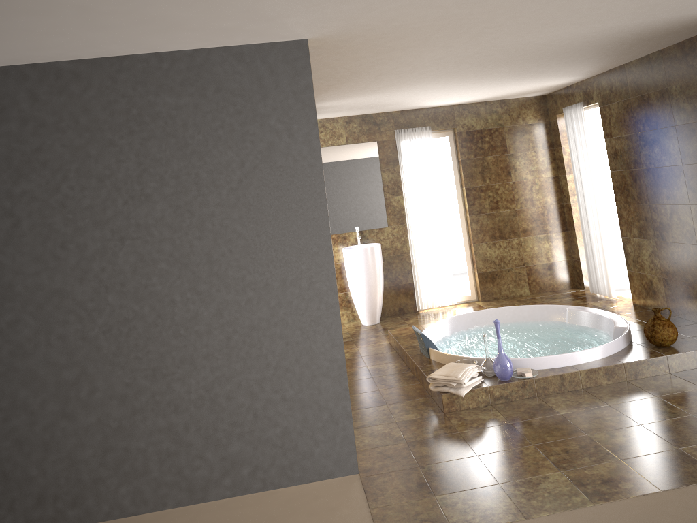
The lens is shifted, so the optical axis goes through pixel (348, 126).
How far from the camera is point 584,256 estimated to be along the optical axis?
7.34 meters

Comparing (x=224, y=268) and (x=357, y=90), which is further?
(x=357, y=90)

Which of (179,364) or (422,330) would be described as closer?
(179,364)

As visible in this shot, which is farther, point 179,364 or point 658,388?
point 658,388

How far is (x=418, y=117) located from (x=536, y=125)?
1583mm

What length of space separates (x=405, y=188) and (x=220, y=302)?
428 centimetres

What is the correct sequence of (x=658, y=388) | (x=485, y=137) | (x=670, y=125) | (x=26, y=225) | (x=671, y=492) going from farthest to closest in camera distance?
1. (x=485, y=137)
2. (x=670, y=125)
3. (x=658, y=388)
4. (x=26, y=225)
5. (x=671, y=492)

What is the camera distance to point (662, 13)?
4.03 meters

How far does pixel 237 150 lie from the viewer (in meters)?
3.43

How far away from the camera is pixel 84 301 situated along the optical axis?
127 inches

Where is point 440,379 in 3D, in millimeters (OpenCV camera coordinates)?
(630, 1742, 4045)

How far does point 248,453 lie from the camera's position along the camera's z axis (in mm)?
3229

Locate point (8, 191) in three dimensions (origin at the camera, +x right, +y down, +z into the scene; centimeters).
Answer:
(-188, 36, 325)

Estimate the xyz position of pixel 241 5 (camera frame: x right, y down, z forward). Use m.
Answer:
(-0.51, -0.58, 2.82)

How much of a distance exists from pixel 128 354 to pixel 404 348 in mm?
2737

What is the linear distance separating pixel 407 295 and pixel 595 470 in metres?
4.26

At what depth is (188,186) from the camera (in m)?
3.37

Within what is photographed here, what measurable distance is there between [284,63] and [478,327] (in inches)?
143

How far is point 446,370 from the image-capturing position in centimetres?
419

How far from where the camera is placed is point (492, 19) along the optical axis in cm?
364

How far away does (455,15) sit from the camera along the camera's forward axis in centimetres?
344

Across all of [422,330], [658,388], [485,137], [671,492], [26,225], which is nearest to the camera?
[671,492]

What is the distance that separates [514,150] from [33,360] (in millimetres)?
5959
